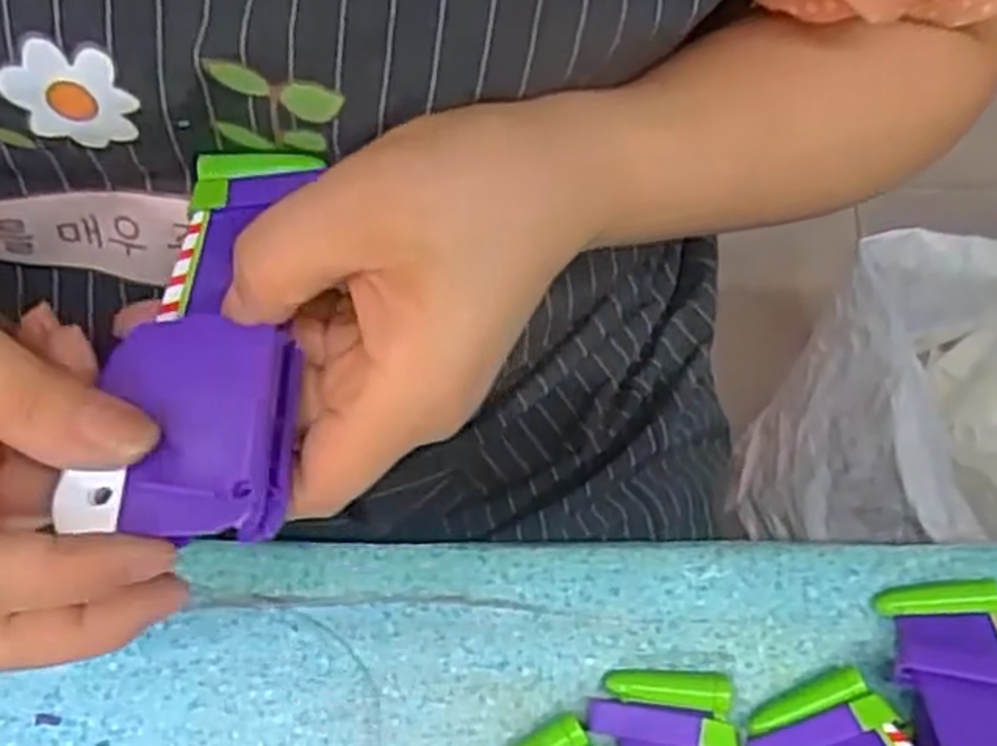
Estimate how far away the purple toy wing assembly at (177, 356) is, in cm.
25.7
